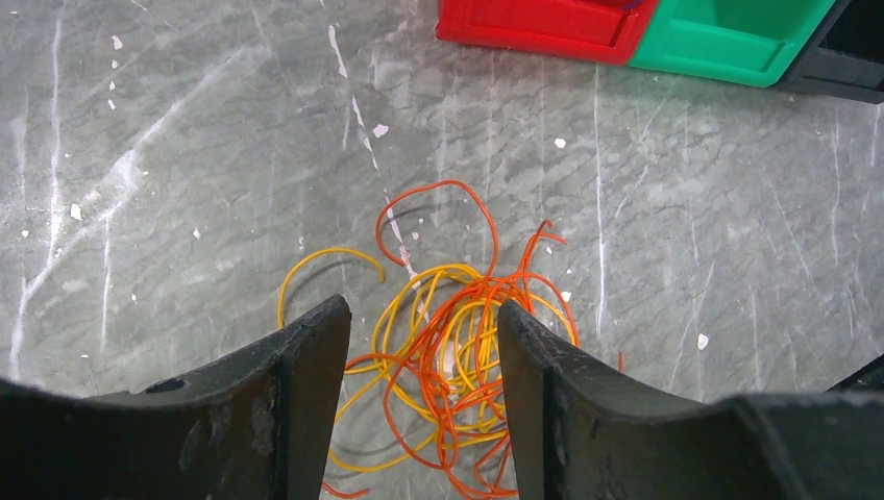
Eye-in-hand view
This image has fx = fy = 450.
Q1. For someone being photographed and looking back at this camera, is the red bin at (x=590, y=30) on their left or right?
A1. Left.

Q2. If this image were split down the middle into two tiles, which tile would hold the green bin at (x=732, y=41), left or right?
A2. Right.

